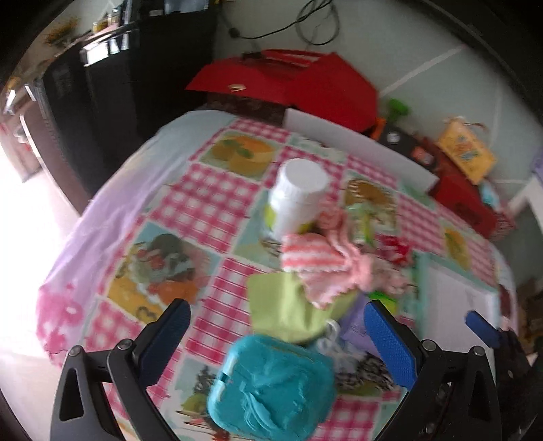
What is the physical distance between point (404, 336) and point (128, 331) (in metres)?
0.253

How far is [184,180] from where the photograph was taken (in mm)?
288

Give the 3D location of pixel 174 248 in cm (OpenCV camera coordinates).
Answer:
(-12.3, 1.1, 23.5)

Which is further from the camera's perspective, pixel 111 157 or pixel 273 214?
pixel 111 157

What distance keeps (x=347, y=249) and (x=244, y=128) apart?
12.37 inches

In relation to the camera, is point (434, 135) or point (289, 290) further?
point (434, 135)

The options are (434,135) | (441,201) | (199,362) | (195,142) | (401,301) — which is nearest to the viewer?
(199,362)

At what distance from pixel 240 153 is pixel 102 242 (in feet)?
0.872

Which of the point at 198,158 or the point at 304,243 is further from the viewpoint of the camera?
the point at 198,158

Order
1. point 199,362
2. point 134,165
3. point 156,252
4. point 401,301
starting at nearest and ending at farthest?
point 199,362
point 156,252
point 401,301
point 134,165

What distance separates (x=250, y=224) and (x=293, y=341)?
0.160 m

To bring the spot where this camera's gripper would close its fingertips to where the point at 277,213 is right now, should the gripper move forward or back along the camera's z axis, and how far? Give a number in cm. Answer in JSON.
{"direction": "forward", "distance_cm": 9.3}

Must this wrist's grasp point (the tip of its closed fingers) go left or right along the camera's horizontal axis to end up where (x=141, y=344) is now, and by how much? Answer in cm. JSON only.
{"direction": "left", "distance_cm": 5.4}

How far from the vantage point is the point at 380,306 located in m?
0.097

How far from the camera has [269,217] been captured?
0.806 feet

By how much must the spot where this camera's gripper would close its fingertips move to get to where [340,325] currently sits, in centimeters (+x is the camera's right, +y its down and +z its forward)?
(6.4, 5.0, 5.4)

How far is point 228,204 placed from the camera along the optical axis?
0.284 meters

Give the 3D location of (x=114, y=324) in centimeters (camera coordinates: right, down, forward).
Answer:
(-18.6, 10.0, 17.4)

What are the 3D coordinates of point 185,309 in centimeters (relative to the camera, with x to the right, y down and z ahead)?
(-4.8, 3.8, 10.0)

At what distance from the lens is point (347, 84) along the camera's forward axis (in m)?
0.385

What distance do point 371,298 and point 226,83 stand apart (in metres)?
0.574

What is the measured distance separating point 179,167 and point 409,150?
48.3 centimetres

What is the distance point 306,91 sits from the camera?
0.373 m

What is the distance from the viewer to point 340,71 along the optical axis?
15.91 inches

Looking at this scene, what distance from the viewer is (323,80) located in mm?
341

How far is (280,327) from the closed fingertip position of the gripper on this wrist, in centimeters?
9.8

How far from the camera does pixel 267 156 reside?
34.5 centimetres
